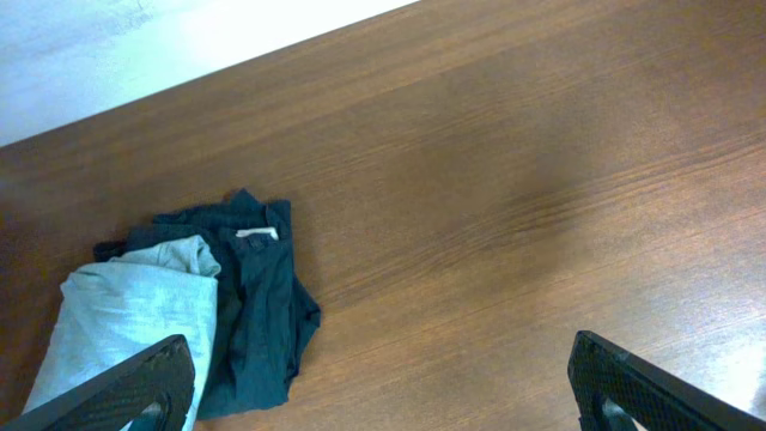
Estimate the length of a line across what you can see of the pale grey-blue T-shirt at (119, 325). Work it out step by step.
Real span: about 16.9 cm
Opposite edges: (58, 319), (214, 335)
Span in pixels = sqrt((214 - 58)^2 + (335 - 319)^2) = 157 px
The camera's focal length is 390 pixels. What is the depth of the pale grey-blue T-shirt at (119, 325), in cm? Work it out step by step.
Distance = focal length * real span / span in pixels = 390 * 16.9 / 157 = 42.0 cm
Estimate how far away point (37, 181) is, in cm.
58.5
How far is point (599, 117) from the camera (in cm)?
53.1
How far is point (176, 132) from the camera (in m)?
0.589
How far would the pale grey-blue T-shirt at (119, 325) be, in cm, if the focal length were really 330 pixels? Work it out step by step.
Distance = focal length * real span / span in pixels = 330 * 16.9 / 157 = 35.5 cm
